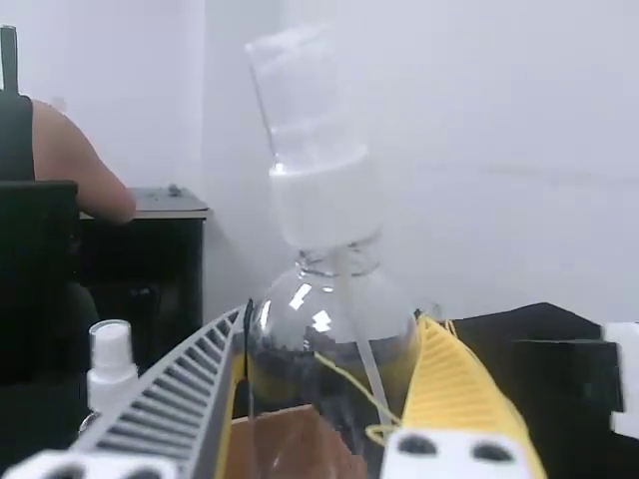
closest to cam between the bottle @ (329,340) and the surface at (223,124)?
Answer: The bottle @ (329,340).
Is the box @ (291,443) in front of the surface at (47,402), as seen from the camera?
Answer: Yes.
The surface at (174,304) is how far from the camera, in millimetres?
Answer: 1867 millimetres.
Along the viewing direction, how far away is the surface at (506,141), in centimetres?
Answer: 75.9 centimetres.
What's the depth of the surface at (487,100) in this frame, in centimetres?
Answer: 78.8 centimetres.
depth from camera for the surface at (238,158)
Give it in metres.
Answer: 1.702 metres.
